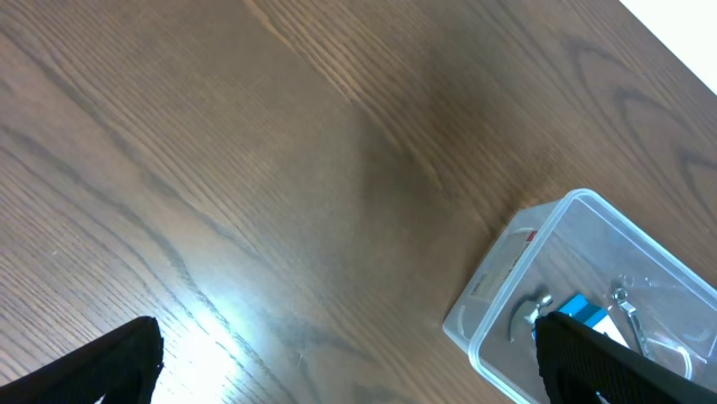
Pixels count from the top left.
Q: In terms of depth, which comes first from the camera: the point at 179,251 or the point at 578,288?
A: point at 179,251
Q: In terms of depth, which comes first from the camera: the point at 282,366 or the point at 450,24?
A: point at 282,366
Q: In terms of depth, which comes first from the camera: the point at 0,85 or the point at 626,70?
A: point at 0,85
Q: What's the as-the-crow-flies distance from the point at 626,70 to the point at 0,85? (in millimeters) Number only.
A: 692
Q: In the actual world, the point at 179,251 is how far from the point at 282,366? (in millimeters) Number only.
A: 151
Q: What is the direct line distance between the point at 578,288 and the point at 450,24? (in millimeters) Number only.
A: 339
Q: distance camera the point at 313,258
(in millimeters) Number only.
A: 372
